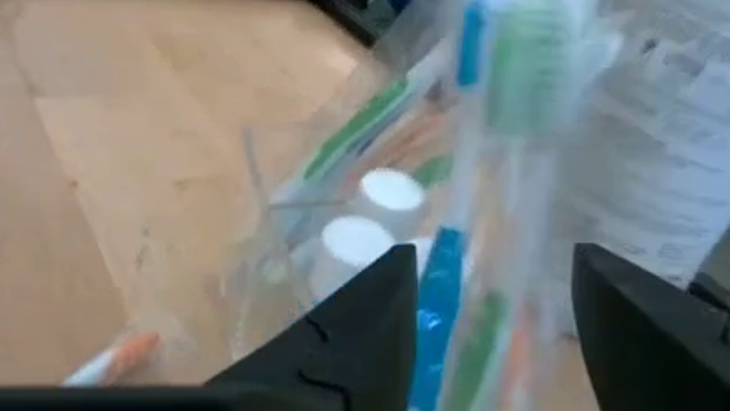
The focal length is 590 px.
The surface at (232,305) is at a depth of 27.5 cm.
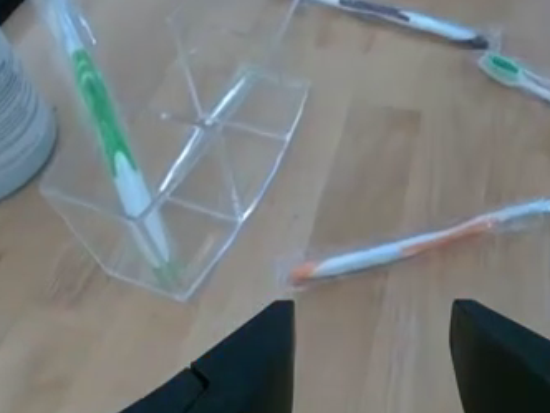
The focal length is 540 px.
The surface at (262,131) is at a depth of 35.7 cm.
